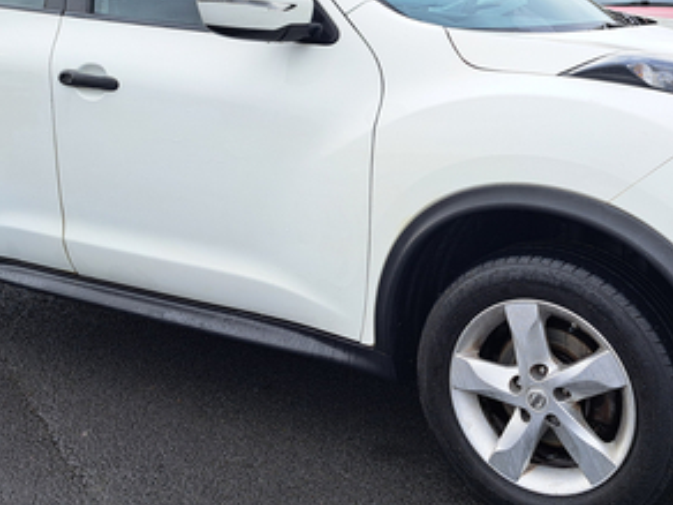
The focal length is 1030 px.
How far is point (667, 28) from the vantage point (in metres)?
3.15

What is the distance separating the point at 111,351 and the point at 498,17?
201 centimetres

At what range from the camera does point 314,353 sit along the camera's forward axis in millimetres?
2902

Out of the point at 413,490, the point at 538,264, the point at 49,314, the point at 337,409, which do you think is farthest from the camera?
the point at 49,314

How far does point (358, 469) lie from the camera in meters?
3.05

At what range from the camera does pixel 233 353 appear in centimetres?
397

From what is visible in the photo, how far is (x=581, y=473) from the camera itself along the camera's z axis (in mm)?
2600

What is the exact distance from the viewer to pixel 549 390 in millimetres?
2525

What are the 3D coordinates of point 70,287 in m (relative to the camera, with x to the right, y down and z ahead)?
(-0.87, 0.11, 3.50)

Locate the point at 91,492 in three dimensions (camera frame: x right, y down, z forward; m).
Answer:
(-0.68, 0.66, 2.98)

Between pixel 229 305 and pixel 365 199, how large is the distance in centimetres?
63

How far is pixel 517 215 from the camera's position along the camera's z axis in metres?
2.62

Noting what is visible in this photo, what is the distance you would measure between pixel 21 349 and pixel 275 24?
2.02 metres

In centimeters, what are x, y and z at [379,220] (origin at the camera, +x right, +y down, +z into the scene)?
(11, -8, 266)

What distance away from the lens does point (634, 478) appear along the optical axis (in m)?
2.45

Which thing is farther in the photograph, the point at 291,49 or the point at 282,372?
the point at 282,372

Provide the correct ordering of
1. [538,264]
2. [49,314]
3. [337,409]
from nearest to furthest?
[538,264] → [337,409] → [49,314]

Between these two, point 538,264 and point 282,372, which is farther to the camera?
point 282,372

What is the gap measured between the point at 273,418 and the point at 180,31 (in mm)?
1263

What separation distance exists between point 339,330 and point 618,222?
2.87ft

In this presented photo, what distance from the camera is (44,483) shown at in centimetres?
303

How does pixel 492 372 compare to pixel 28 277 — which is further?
pixel 28 277

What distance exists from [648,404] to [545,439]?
1.30 feet
